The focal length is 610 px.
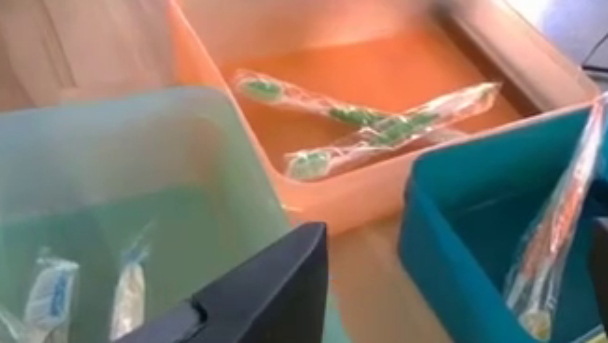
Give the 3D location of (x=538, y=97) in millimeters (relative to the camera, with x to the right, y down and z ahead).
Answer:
(183, -58, 450)

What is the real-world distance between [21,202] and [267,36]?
200mm

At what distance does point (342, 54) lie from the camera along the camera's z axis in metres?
0.48

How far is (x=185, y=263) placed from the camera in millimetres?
337

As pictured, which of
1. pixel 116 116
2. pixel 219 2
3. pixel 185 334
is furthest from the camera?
pixel 219 2

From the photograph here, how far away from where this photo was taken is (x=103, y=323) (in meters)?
0.31

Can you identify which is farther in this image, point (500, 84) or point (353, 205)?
point (500, 84)

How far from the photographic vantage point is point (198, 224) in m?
0.35

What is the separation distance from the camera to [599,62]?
2083 millimetres

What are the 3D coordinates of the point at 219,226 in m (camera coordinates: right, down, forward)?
(-0.045, 0.030, 0.356)

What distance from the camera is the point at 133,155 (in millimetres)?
345

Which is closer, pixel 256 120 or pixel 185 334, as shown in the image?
pixel 185 334

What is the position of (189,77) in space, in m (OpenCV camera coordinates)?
(-0.072, -0.061, 0.406)

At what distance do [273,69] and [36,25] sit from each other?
0.532ft

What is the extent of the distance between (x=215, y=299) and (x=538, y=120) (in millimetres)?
331

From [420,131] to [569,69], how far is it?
0.12 m

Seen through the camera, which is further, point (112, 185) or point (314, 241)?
point (112, 185)

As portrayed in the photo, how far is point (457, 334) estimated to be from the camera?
322mm

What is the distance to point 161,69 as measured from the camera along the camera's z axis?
17.26 inches

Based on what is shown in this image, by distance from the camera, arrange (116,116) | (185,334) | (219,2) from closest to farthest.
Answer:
(185,334)
(116,116)
(219,2)

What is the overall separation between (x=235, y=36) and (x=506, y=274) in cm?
24.7

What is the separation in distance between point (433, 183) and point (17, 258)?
0.22 m

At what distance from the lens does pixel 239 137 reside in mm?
322
